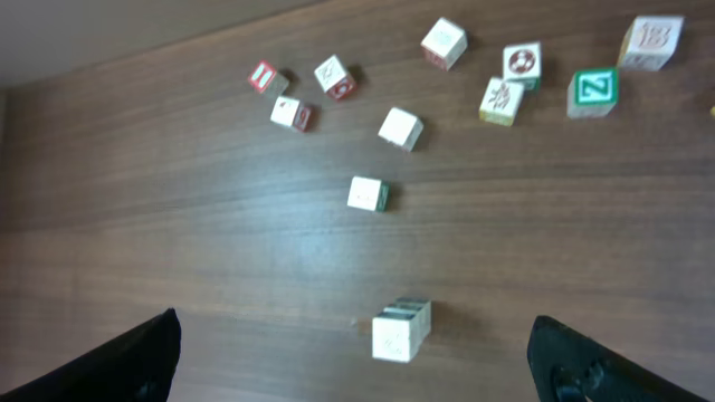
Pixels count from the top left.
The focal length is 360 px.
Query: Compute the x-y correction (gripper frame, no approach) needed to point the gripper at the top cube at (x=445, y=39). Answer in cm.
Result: right 8.5 centimetres, up 6.7 centimetres
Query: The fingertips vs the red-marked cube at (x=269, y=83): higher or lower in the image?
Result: lower
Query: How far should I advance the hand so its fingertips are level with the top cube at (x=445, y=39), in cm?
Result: 30.9 centimetres
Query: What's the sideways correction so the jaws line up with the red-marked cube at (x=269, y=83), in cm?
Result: left 10.0 centimetres
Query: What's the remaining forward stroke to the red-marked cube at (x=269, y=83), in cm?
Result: 36.5 centimetres
